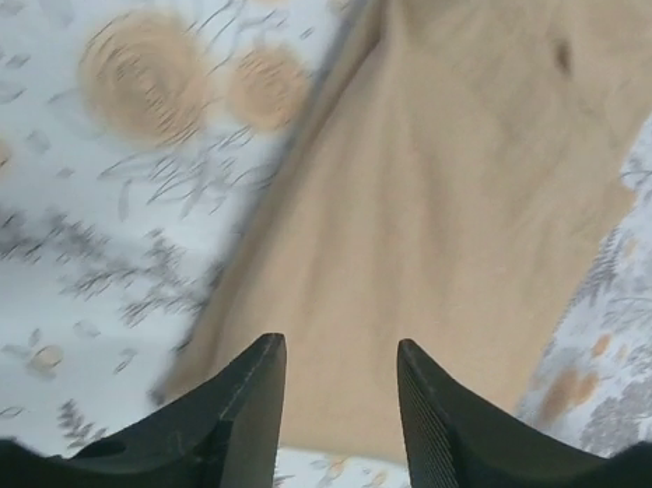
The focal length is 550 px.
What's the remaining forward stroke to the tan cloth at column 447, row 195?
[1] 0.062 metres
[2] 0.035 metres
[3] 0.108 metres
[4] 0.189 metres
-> 3
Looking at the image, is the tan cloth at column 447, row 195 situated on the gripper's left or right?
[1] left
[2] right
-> 2
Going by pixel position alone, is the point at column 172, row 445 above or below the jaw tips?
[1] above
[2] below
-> 2
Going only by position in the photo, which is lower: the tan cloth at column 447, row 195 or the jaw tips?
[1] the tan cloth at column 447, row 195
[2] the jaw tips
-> 2
